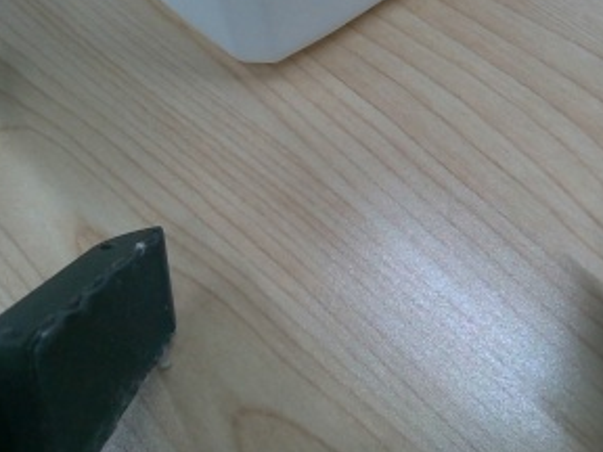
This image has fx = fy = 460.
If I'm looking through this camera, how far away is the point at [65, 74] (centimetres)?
13.8 cm
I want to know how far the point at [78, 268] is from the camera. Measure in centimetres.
7.3 cm
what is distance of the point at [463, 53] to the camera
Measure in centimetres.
12.6 cm
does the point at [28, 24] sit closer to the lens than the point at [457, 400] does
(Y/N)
N
